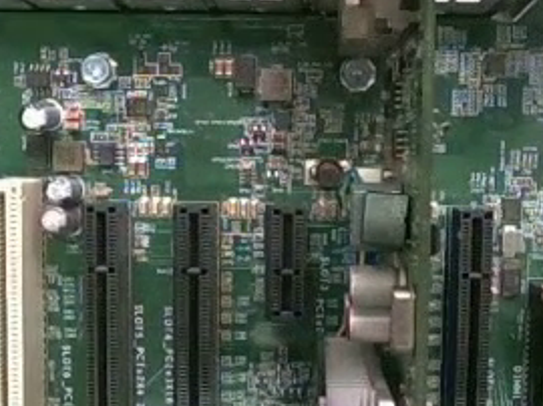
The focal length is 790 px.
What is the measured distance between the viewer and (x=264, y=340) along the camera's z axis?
0.182 metres

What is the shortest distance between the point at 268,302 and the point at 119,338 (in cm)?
3.6

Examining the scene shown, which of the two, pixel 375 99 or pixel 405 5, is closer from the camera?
pixel 405 5

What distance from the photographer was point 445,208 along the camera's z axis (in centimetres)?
17.8

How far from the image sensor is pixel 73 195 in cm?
17.7

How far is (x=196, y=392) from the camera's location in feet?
0.600

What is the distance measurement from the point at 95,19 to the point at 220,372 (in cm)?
8.5

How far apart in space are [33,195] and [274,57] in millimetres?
62

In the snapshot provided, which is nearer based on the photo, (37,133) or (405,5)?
(405,5)

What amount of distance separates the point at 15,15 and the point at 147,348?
8.1cm

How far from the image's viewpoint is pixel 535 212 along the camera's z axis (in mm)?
177

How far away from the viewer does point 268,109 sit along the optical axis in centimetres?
18.0

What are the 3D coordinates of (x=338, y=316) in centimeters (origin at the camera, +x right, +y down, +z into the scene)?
(1.6, 2.6, 18.1)

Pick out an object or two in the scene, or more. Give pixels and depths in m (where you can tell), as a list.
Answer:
- motherboard (254, 145): 0.180 m
- gpu (373, 382)

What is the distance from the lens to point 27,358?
0.176m

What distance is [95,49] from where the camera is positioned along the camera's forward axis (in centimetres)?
18.1

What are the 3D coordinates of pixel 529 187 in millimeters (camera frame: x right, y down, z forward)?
(59, -3, 177)

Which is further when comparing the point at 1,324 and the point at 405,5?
the point at 1,324
